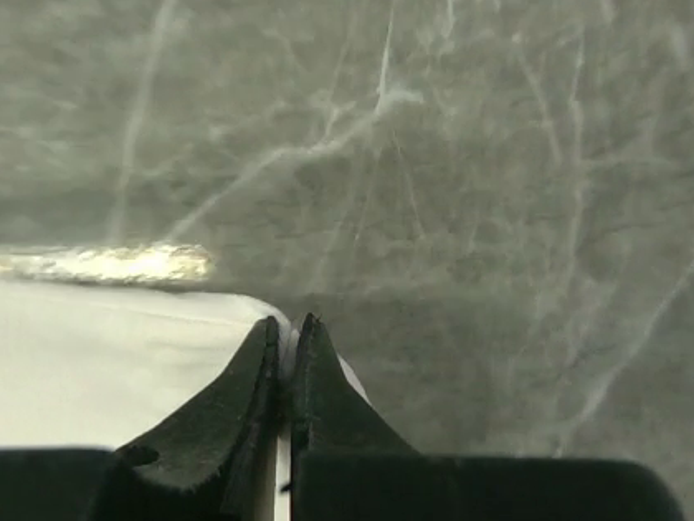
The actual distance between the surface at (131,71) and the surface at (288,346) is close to 24.8 centimetres.
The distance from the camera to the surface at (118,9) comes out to 32.8 centimetres.
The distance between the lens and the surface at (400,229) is 32.1 centimetres.
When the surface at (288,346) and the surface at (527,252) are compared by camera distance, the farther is the surface at (527,252).
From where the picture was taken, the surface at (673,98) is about 32.2 centimetres away.
